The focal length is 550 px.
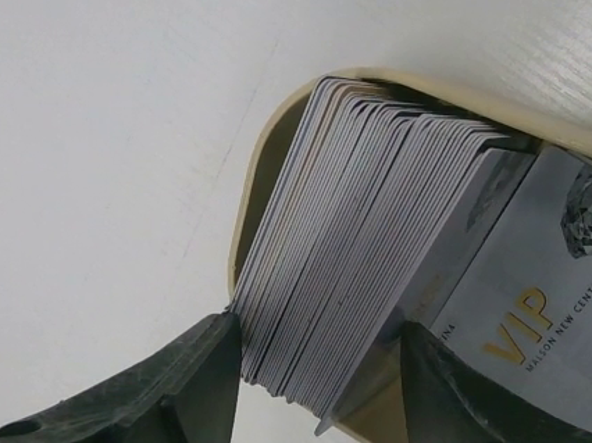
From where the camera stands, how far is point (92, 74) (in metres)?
0.249

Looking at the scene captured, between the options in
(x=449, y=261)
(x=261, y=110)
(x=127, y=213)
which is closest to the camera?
(x=449, y=261)

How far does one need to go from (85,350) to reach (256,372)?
0.185 metres

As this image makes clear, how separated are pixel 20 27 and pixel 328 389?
0.758 feet

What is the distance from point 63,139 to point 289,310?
181 mm

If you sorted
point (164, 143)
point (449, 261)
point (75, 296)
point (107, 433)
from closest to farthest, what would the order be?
point (107, 433)
point (449, 261)
point (164, 143)
point (75, 296)

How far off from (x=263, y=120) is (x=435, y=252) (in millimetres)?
103

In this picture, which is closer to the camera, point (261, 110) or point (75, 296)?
point (261, 110)

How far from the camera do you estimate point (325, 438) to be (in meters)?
0.218

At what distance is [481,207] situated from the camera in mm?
127

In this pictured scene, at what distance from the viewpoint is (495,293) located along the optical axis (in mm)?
153

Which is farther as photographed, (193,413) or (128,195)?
(128,195)

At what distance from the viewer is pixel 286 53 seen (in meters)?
0.194

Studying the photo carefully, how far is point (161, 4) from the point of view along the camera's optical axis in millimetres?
220

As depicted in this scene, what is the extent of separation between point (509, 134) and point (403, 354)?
0.191 feet

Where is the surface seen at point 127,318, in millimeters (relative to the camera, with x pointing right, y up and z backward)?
(-83, -48, -272)

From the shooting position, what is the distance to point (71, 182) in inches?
10.71

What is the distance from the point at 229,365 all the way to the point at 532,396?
0.091 meters

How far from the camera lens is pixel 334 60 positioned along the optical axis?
185mm

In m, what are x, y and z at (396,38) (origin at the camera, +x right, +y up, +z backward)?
(0.031, 0.057, -0.171)

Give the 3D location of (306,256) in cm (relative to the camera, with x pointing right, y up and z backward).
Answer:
(0.3, -0.8, -13.1)

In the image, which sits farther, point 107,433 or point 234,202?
point 234,202

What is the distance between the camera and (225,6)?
0.204 metres
